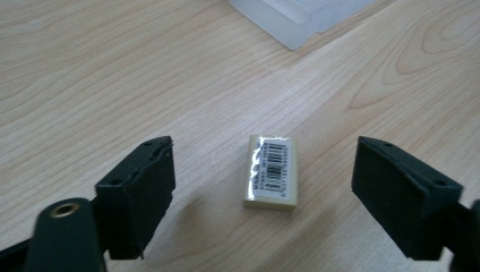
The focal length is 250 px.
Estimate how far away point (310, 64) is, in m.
0.16
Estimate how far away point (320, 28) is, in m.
0.17
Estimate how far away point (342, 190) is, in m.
0.12
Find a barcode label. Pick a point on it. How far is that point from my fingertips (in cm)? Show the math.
Where the fingertips would meet: pixel (261, 152), depth ≈ 11.4 cm
Barcode label: pixel (271, 171), depth ≈ 11.1 cm
Ahead = object depth - fingertip depth = 11.1 - 11.4 = -0.3 cm
Right of the fingertips ≈ 0.4 cm
Down from the fingertips ≈ 0.9 cm
Distance = √(ahead² + right² + down²) = √((-0.3)² + 0.4² + 0.9²) = 1.0 cm
